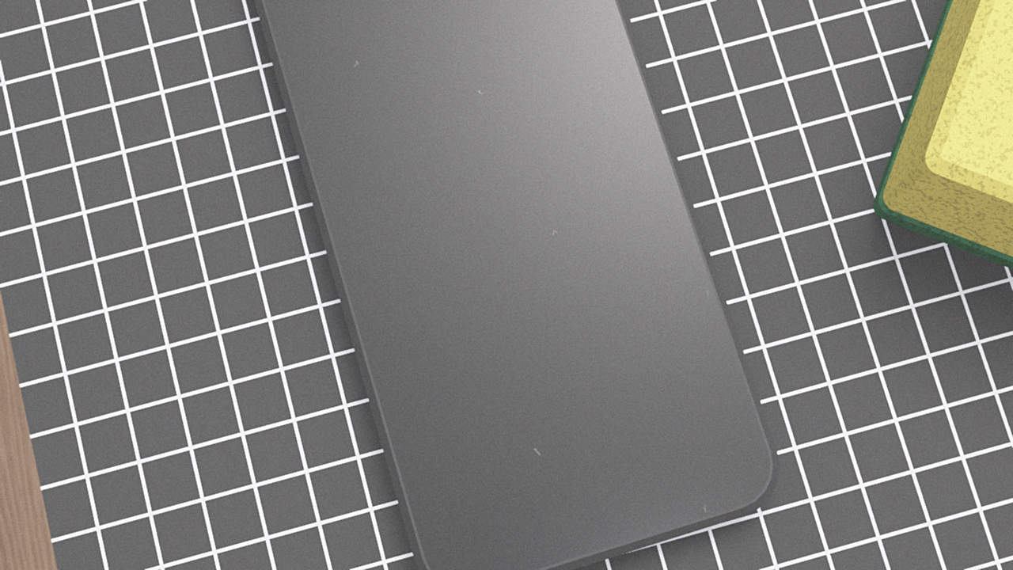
From where this photo was taken, how far away is the spot at pixel <964, 236> in centimeters?
about 24.8 cm
Please report the distance between the lens and the spot at pixel <282, 93>. I need it in centimeters.
about 25.5 cm
what is distance of the spot at pixel <527, 504> to the camera
I need it in centimeters.
about 23.9 cm
Based on this photo, what's the distance between the spot at pixel <510, 417> and the spot at pixel <282, 93> in centimeters?
about 7.6 cm
